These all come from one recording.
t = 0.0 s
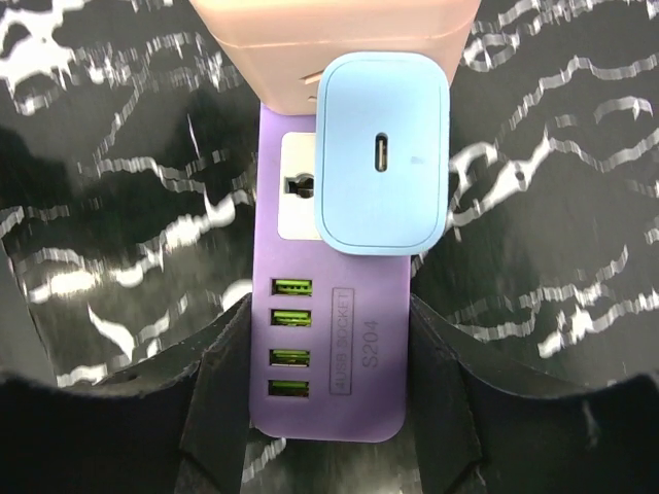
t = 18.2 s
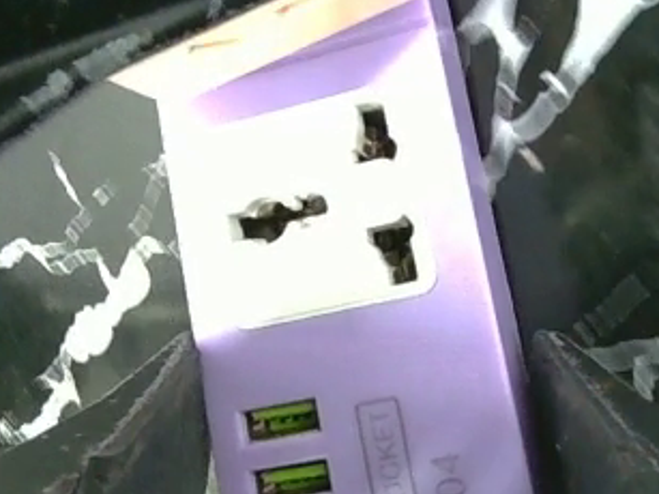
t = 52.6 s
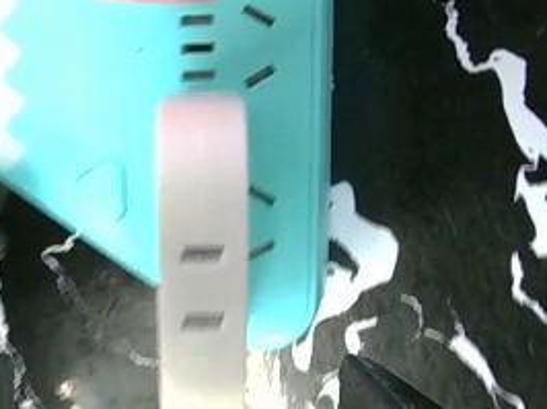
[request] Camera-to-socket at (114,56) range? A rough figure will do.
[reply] About 197mm from the camera.
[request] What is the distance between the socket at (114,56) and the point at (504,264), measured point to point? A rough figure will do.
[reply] Best guess: 113mm.
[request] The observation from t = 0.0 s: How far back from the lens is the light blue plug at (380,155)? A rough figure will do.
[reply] Approximately 86mm.
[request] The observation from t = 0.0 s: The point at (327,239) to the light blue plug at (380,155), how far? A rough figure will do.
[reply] 21mm
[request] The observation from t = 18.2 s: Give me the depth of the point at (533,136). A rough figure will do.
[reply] Roughly 156mm.
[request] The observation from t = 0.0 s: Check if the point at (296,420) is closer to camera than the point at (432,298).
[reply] yes
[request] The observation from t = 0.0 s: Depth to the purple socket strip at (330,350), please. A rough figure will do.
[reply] Roughly 123mm from the viewpoint.
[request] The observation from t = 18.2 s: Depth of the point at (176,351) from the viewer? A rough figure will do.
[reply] The point at (176,351) sits about 134mm away.
